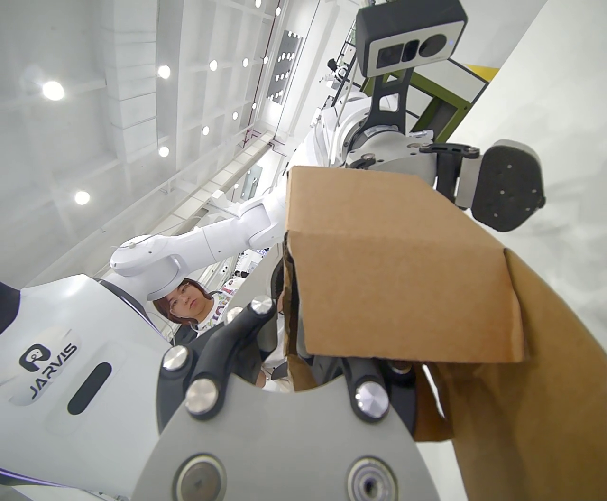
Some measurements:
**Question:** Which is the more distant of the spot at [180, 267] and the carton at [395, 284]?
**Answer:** Ranking the spot at [180, 267] and the carton at [395, 284] by depth, the farther comes out as the spot at [180, 267].

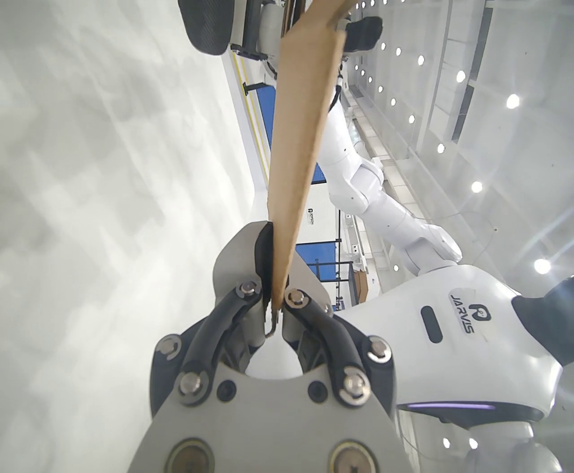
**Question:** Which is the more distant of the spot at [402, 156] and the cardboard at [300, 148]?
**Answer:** Ranking the spot at [402, 156] and the cardboard at [300, 148] by depth, the farther comes out as the spot at [402, 156].

